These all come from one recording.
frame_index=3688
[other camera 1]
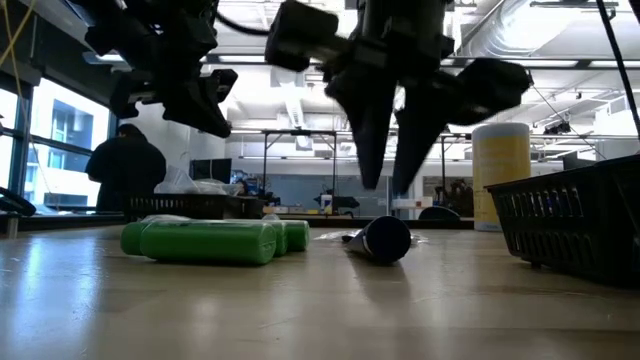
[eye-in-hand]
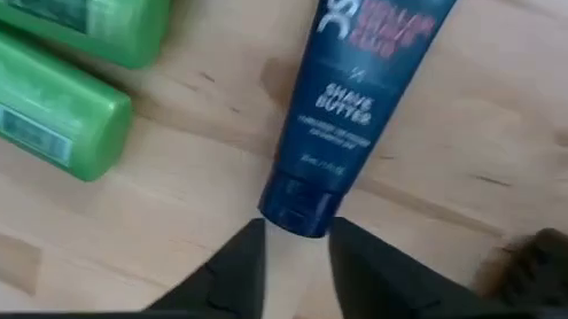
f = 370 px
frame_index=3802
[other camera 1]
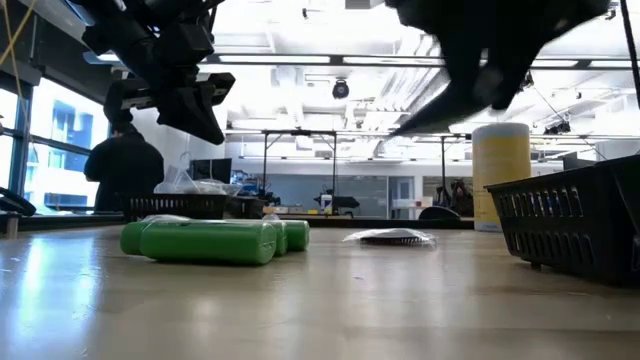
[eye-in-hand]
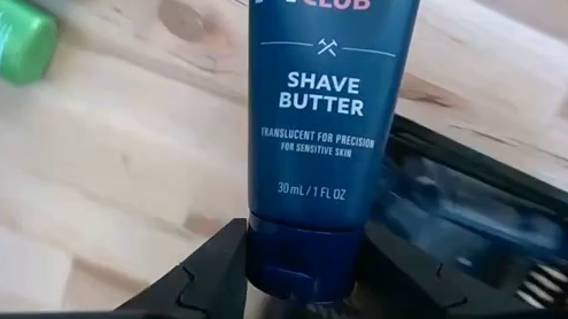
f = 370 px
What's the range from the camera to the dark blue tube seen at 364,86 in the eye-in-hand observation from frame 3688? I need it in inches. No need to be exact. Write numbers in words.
five inches
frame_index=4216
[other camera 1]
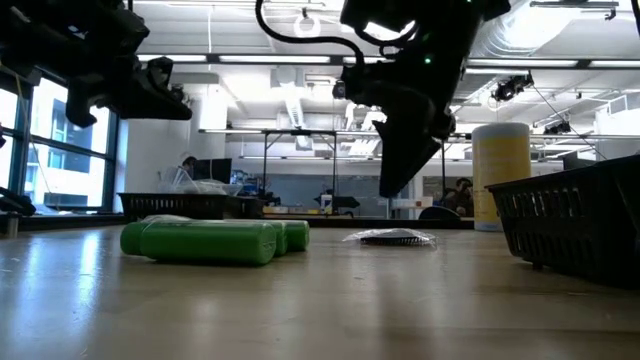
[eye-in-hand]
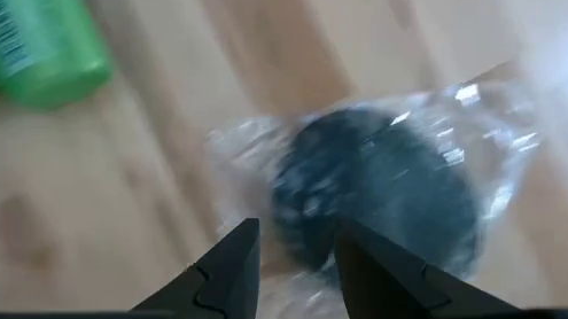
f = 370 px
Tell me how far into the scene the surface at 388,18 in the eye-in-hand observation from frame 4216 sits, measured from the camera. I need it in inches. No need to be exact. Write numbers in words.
seven inches
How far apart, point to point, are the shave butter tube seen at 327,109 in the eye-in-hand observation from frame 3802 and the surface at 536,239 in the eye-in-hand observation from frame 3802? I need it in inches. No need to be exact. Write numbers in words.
seven inches
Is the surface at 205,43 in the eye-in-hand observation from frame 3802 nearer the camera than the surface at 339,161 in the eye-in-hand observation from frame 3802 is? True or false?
false
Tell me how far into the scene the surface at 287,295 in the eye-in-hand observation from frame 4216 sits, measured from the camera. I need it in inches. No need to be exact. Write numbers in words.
six inches
